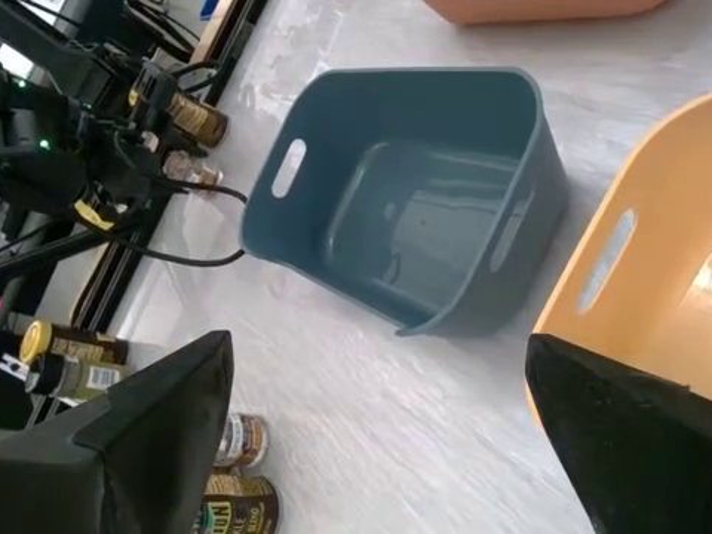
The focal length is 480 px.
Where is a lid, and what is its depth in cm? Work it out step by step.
Position in the image: (36, 341)
Opposite edges: (28, 364), (42, 321)
Size in pixels = √((42 − 28)² + (364 − 321)²) = 45 px
Real size ≈ 5.0 cm
Distance = focal length × real size ÷ size in pixels = 480 × 5.0 ÷ 45 = 53.3 cm
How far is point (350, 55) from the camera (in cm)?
48.6
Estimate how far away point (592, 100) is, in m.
0.290
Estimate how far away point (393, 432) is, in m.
0.313
